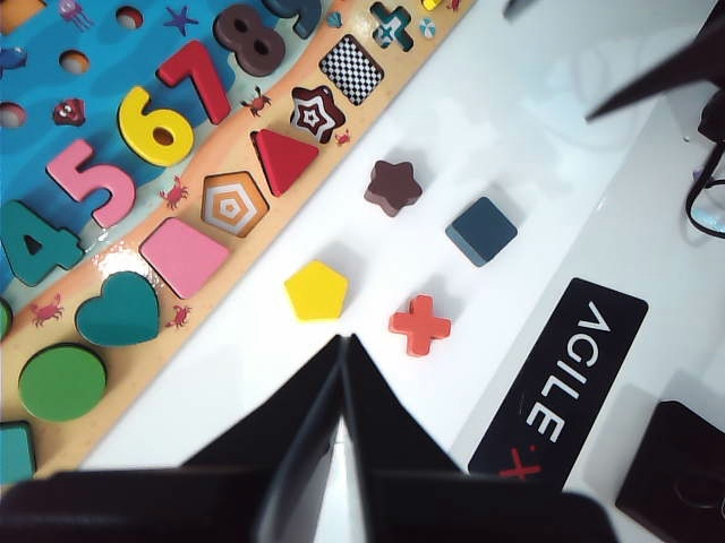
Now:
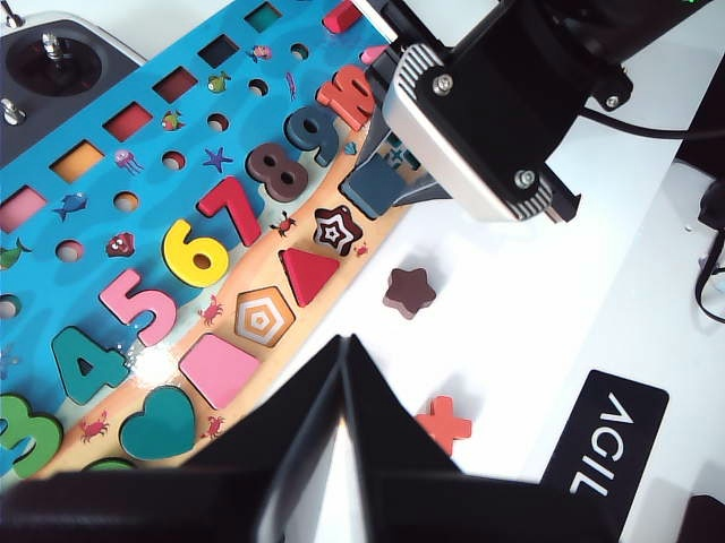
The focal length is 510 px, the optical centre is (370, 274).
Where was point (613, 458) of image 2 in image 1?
[587, 364]
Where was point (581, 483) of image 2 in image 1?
[554, 386]
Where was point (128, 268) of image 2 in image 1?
[78, 139]
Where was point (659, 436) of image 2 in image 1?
[634, 344]
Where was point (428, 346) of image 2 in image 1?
[410, 245]
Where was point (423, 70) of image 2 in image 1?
out of view
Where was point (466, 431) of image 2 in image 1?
[445, 331]
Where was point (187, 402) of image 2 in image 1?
[150, 289]
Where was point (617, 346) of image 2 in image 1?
[602, 256]
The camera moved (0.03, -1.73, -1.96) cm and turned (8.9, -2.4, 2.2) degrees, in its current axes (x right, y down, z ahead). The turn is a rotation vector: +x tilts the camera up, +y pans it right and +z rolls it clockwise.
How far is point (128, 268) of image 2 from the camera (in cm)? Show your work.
Same point in image 1: (78, 139)
Lens distortion: small
Without the rotation = (78, 139) rotated by (-8.9, 2.4, -2.2) degrees = (110, 233)
Shift in y = 233 - 268 = -35 px
Pixels from centre = 233 - 274 = -41 px
Depth = (focal length * move down - pixels from centre * move ahead) / shift = (510 * (-1.73) - (-41) * (-1.96)) / (-35) = (-882.3 - 80.36) / (-35) = -962.66 / (-35) = 27.5 cm
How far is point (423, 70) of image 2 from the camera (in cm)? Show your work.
Same point in image 1: out of view, so can't triangulate
Estimated depth ~ 17.6 cm
